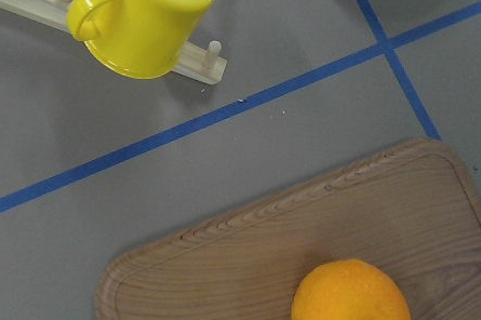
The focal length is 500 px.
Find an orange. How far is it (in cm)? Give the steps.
Pixel: (350, 314)
Endpoints: (291, 313), (409, 313)
Size in the image = 409 − 291 = 118 px
Physical size ≈ 7.3 cm
Depth = focal length × physical size / size in the image = 500 × 7.3 / 118 = 30.9 cm
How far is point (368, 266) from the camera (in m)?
0.329
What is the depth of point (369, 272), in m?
0.322
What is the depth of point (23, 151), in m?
0.370
